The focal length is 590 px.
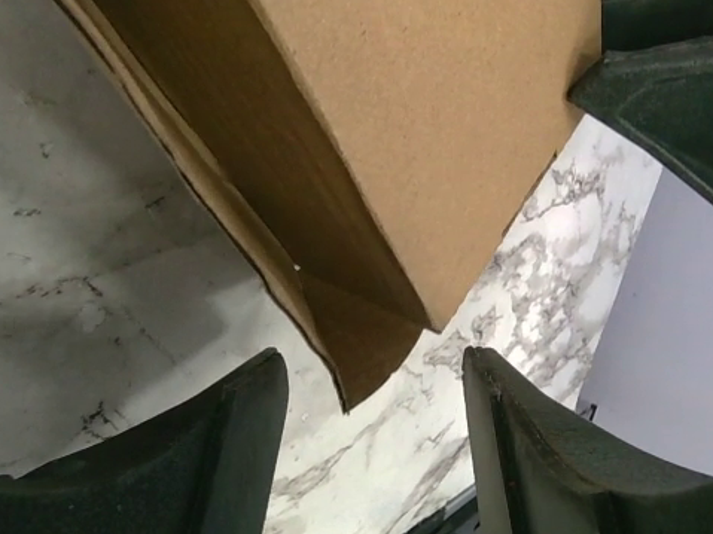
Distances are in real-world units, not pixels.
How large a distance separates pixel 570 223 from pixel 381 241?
27.2 centimetres

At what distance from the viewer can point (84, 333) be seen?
0.128 meters

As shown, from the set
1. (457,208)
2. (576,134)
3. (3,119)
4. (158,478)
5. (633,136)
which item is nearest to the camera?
(158,478)

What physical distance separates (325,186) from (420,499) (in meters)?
0.257

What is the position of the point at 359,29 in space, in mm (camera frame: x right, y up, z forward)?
(1, 34, 85)

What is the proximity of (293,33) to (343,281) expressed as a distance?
73 millimetres

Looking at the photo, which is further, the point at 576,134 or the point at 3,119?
the point at 576,134

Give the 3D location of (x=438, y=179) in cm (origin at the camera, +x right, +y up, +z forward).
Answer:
(1.6, 1.7, 11.5)

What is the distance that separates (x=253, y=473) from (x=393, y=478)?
0.598 ft

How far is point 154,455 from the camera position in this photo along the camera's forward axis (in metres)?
0.079

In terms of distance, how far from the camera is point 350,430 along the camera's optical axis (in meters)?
0.230

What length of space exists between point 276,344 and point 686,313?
1.558ft

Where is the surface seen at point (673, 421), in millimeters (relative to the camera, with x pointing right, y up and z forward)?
(306, -149, 534)

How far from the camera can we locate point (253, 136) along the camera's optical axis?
103 millimetres

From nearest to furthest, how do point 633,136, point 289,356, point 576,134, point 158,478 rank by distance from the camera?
point 158,478
point 633,136
point 289,356
point 576,134

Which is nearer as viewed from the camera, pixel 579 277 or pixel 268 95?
pixel 268 95

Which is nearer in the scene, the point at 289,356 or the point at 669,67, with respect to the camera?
the point at 669,67

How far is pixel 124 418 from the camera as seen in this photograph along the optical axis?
0.144 m

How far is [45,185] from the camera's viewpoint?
112mm

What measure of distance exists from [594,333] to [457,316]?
0.950 feet

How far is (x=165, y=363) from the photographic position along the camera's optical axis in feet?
0.486

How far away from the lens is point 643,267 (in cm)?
53.6

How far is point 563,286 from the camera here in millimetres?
383
